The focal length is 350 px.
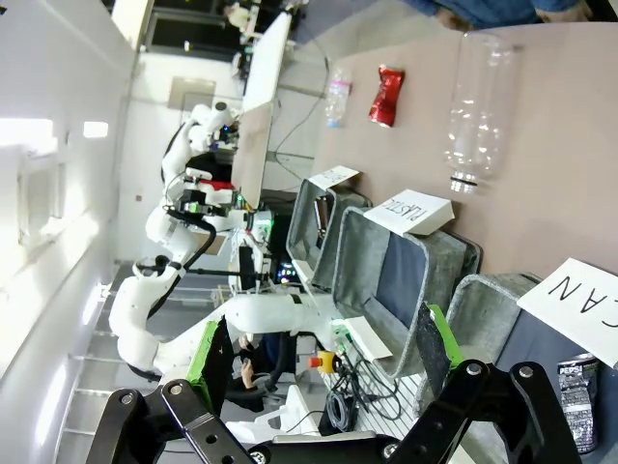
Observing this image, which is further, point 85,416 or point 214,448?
point 85,416

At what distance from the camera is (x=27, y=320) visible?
2.116 meters

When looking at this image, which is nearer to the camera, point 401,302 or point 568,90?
point 568,90

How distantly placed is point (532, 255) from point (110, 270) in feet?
18.652

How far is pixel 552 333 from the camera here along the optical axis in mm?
337

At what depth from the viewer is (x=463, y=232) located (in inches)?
20.16

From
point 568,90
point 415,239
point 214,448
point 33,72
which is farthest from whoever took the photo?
point 33,72

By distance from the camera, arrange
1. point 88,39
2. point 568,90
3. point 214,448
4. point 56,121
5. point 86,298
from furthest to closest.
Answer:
1. point 86,298
2. point 88,39
3. point 56,121
4. point 568,90
5. point 214,448

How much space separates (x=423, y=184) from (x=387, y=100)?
0.691 feet

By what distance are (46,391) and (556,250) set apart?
3672 mm

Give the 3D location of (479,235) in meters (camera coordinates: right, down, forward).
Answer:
(0.252, -0.005, 0.482)

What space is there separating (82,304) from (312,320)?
3747mm

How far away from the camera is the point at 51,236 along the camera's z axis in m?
2.653

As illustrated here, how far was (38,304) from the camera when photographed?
91.83 inches

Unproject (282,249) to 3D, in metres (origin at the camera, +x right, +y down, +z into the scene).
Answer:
(-0.170, 0.068, 2.203)

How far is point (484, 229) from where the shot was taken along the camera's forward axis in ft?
1.548

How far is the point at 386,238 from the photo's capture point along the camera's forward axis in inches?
27.61

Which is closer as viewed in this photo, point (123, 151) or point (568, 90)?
point (568, 90)

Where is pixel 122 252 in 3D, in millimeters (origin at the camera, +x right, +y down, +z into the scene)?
(-3188, 235, 5412)

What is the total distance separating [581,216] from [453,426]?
37.8 cm

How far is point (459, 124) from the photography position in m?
0.527

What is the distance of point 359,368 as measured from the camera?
100.9 cm

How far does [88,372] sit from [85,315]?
761 mm
